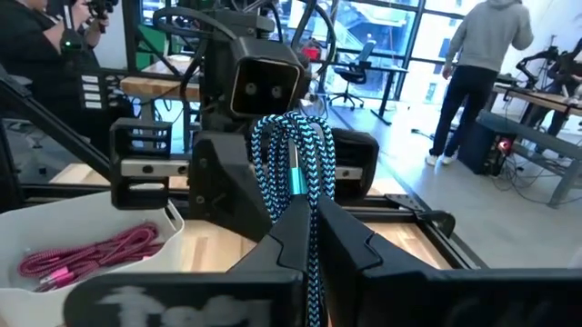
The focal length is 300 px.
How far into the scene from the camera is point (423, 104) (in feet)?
15.601

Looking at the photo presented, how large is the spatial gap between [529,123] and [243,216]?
142.31 inches

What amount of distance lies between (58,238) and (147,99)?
1198 mm

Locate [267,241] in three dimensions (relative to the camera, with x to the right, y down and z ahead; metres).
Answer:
(-0.005, 0.019, 0.071)

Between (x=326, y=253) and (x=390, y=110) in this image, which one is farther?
(x=390, y=110)

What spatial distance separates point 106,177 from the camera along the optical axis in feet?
1.538

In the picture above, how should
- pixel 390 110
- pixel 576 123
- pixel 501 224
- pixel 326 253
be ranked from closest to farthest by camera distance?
1. pixel 326 253
2. pixel 501 224
3. pixel 576 123
4. pixel 390 110

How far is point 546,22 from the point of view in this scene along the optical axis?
3.227 metres

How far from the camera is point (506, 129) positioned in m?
2.775

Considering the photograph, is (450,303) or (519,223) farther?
(519,223)

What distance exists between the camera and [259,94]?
201mm

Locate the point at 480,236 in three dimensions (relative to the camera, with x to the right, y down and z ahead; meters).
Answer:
(1.301, 0.514, 2.000)

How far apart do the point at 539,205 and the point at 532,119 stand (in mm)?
875

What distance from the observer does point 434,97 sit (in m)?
4.729

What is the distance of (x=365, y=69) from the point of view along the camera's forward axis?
13.467 feet

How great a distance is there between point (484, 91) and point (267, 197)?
3.009 meters

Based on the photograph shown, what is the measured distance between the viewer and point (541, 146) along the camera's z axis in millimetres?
2789
